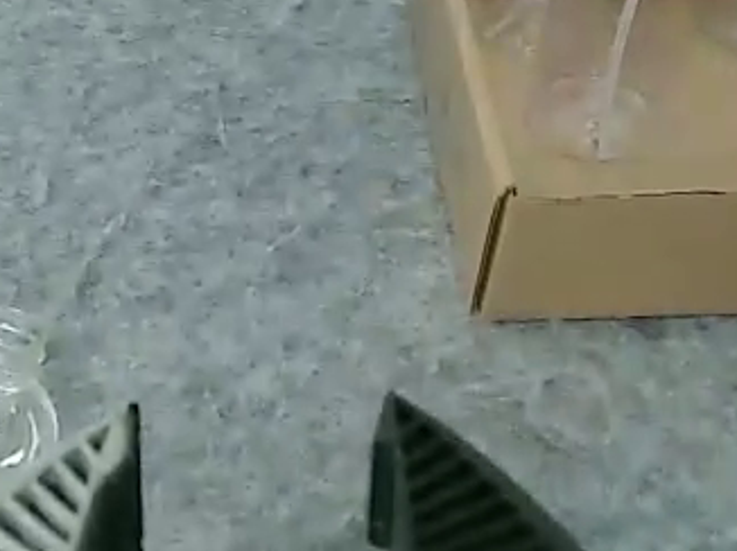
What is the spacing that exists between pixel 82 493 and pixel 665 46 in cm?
37.3

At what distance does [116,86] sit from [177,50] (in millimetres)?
33

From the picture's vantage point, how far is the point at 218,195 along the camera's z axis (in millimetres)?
353

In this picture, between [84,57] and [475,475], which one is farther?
[84,57]

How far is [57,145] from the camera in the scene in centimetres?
36.8

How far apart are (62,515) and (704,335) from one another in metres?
0.255

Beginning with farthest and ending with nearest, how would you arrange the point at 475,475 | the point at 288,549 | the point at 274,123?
the point at 274,123 → the point at 288,549 → the point at 475,475

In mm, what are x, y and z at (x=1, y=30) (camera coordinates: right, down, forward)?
(-155, -104, 416)

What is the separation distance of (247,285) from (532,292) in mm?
88

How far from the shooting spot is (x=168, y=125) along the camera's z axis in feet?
1.244

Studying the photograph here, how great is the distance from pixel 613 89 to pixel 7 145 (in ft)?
0.752

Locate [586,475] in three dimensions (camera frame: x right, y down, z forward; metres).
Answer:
(0.058, 0.054, 0.285)

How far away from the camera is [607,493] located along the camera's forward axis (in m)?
0.281

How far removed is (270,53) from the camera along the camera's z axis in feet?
1.355

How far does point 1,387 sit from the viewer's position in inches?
11.55

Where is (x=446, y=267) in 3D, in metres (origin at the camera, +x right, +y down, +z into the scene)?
(0.025, -0.003, 0.334)

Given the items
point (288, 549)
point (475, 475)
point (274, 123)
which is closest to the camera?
point (475, 475)

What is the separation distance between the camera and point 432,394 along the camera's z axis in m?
0.299

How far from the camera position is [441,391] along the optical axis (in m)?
0.300

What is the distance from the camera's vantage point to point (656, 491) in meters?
0.283

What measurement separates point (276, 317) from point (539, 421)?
8.4 centimetres

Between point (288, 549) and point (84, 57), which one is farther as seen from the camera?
point (84, 57)

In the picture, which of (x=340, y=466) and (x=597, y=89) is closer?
(x=340, y=466)
